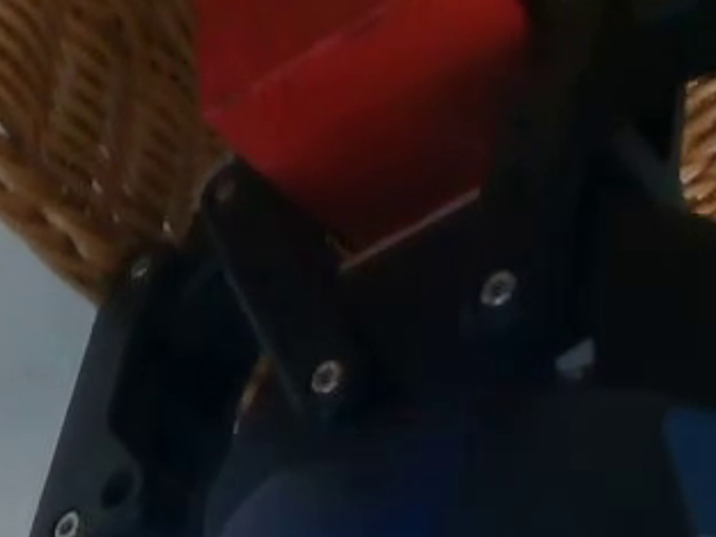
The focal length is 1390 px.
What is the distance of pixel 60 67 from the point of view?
0.897 ft

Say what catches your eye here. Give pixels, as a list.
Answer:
- red cube [361, 47]

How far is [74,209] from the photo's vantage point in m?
0.271

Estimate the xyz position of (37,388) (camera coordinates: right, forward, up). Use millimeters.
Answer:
(-93, 402, -35)

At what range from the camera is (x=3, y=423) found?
410 mm

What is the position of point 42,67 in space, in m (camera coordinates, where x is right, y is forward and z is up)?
(-0.062, 0.268, 0.039)

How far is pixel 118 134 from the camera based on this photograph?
0.286 m

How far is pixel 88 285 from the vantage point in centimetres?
28.2

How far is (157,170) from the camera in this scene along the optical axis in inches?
11.64

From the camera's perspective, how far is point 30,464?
1.402 ft

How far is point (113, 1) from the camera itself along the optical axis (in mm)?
286
